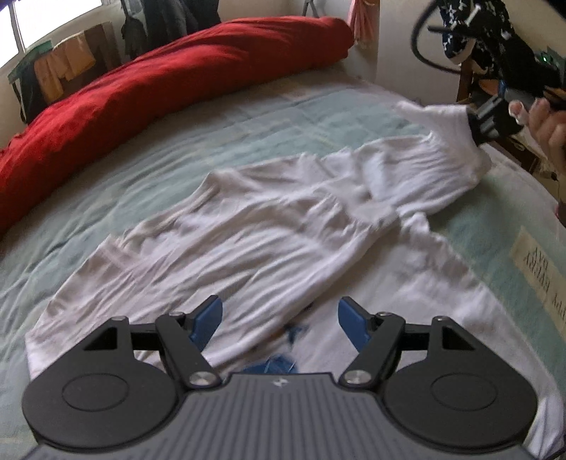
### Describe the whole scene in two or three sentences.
A white long-sleeved garment is spread out on a grey-green cloth surface, with a long red roll of fabric or bedding behind it. Two black gripper fingers show at the bottom of the view, and at the right a hand is by another black device that is holding up the end of a sleeve. Clothes hang in the background near a window.

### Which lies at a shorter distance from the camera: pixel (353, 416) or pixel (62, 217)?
Pixel (353, 416).

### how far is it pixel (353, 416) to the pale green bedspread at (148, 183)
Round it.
About 0.36 m.

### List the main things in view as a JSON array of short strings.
["white long-sleeved garment", "grey-green cloth surface", "red rolled fabric or bedding", "black gripper fingers", "black device at the right", "hand", "hanging clothes", "window"]

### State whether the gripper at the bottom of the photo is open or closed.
It is open.

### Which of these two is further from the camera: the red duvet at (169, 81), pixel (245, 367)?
The red duvet at (169, 81).

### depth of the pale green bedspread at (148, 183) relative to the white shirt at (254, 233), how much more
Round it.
About 0.09 m.

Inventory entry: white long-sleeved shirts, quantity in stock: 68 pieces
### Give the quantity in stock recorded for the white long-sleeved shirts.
The recorded quantity in stock is 68 pieces.

